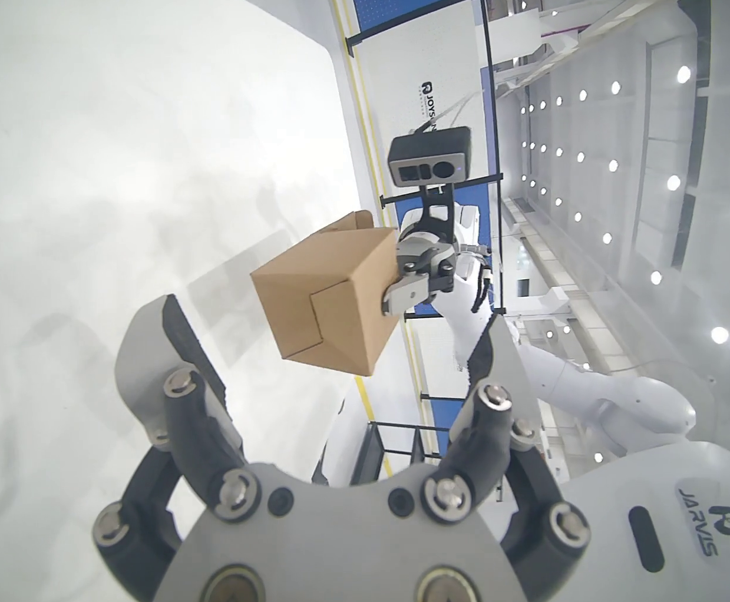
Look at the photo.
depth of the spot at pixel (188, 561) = 4 centimetres
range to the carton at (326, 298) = 18 centimetres
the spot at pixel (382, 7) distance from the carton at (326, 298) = 325 centimetres
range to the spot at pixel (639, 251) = 420 centimetres
